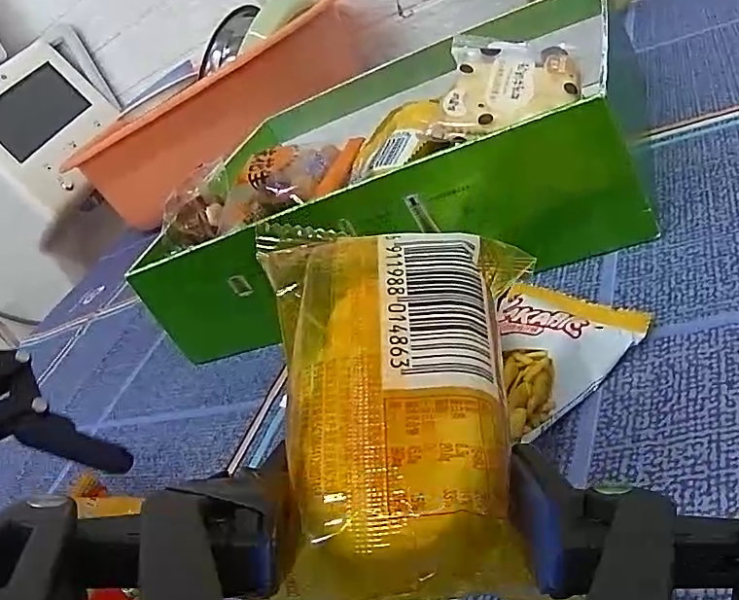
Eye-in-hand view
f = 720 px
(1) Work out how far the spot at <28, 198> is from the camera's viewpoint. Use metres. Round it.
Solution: 0.83m
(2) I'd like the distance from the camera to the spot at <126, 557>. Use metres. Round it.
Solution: 0.09m
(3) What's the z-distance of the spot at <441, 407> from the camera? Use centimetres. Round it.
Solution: 12cm
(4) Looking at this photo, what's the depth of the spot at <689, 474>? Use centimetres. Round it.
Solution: 19cm
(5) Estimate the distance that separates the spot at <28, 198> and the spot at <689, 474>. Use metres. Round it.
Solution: 0.84m
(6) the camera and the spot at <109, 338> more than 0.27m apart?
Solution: yes
